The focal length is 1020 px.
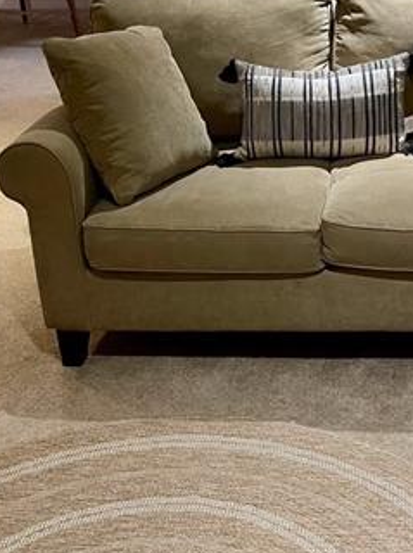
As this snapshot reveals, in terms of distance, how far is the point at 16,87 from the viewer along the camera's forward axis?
5.28 meters

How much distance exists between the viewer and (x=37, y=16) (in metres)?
6.74

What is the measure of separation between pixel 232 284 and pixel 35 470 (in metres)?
0.64

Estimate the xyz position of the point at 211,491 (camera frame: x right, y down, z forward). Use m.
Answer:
(0.01, 0.46, 2.20)

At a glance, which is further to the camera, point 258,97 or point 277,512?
point 258,97

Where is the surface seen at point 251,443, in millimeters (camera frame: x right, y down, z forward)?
(103, 378, 2343)

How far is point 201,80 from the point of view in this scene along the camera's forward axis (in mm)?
2882

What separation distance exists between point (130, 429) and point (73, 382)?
289 mm

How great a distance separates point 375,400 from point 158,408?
1.73 feet

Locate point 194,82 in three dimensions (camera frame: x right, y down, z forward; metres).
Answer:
(-0.03, -0.55, 2.89)

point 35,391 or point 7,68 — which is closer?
point 35,391

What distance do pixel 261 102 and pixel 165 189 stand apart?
371mm

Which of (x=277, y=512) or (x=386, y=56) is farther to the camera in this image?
(x=386, y=56)

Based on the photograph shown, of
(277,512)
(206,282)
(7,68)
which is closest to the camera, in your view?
(277,512)

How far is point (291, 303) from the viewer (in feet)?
8.32

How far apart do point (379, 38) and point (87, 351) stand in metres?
1.17

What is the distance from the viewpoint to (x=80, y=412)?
8.28 ft

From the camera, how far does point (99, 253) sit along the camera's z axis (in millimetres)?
2538

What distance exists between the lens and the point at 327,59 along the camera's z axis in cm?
288

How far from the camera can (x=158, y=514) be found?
7.03 feet

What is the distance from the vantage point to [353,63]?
283 cm

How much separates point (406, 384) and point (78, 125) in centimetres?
105

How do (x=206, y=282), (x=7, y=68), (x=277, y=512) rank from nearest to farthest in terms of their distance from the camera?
1. (x=277, y=512)
2. (x=206, y=282)
3. (x=7, y=68)
